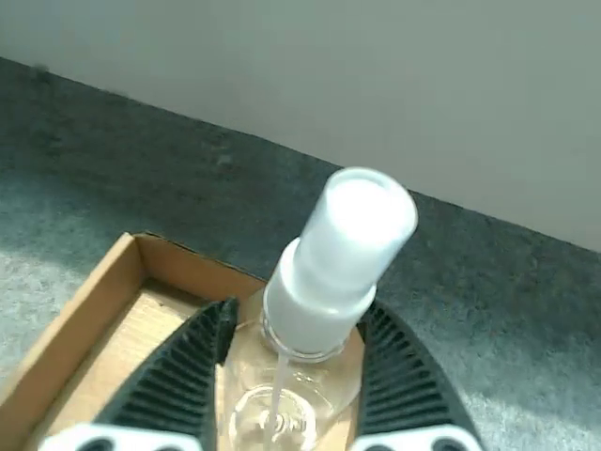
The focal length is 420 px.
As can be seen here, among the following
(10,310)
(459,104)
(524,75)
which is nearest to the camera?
(10,310)

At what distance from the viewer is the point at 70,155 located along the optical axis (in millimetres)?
286

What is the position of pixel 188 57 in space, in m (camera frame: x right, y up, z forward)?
(-0.084, 0.115, 0.289)

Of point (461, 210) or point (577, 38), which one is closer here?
point (577, 38)

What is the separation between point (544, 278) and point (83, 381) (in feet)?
0.999

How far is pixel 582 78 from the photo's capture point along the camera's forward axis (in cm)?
23.9

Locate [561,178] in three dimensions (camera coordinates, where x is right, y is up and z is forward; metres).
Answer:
(0.174, 0.033, 0.297)

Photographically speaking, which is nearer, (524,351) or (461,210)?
(524,351)

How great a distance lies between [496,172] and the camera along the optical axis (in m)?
0.305

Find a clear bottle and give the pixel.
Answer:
(281, 399)

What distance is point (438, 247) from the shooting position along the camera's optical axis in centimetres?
30.8

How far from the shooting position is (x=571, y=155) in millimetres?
280

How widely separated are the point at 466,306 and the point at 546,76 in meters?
0.149

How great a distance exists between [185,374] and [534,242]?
315 mm

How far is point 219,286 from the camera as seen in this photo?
0.238m

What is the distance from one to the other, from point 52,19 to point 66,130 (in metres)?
0.075

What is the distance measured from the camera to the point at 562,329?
0.291m

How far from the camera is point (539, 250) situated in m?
0.329
